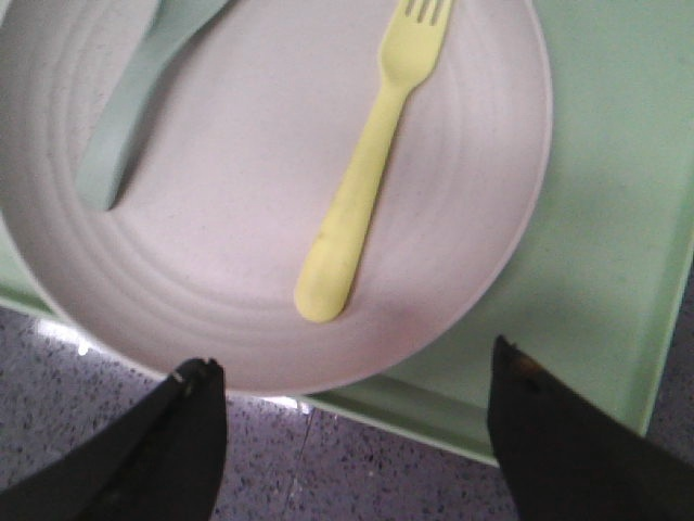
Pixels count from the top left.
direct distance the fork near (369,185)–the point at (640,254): 13 centimeters
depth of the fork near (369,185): 23 centimeters
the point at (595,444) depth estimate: 8 centimeters
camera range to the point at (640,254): 24 centimeters
